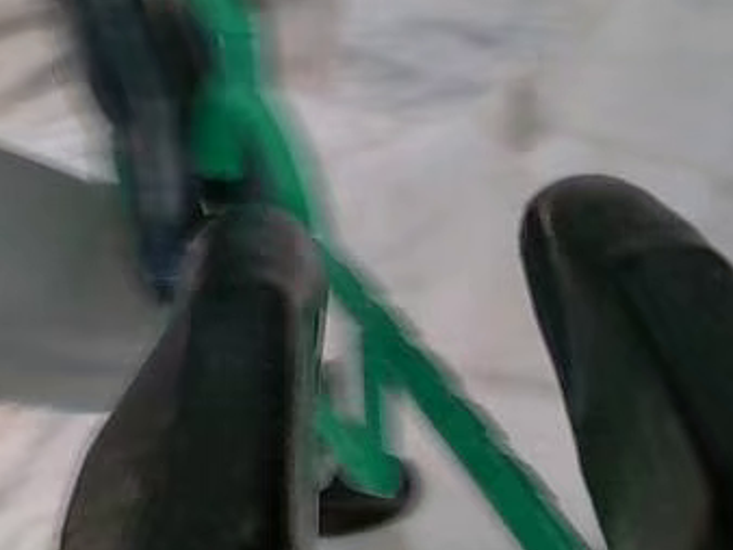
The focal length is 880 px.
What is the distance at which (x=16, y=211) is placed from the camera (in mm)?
282

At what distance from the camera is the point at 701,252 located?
81 millimetres

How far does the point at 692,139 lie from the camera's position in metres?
0.997

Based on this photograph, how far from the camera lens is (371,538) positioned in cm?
85.5

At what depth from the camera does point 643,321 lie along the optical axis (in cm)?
7.1

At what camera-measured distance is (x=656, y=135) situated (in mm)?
1006
